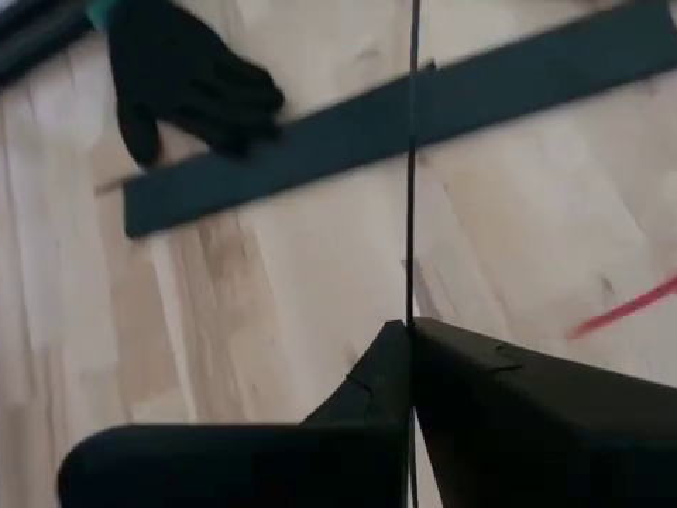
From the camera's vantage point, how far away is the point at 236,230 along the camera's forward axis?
1.117 ft

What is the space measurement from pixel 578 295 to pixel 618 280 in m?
0.02

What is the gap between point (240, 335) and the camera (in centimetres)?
32.1

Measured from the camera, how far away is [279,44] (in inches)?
14.30

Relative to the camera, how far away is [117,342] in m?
0.36

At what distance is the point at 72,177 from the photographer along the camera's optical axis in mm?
414

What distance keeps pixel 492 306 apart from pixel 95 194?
33.7 centimetres

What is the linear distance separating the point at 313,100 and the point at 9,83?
0.34 metres

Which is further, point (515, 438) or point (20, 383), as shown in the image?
point (20, 383)

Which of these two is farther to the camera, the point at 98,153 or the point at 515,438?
the point at 98,153

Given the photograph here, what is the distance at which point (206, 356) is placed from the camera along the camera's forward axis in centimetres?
32.7

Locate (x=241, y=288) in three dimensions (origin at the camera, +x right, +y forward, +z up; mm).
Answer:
(-68, 329, -25)

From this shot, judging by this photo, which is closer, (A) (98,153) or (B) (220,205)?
(B) (220,205)

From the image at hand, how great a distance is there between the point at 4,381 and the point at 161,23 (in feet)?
1.05

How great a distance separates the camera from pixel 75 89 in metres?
0.44

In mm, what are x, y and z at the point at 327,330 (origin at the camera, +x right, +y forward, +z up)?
(-6, 299, -50)

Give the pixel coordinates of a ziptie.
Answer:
(412, 168)

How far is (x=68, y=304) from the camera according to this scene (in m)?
0.38
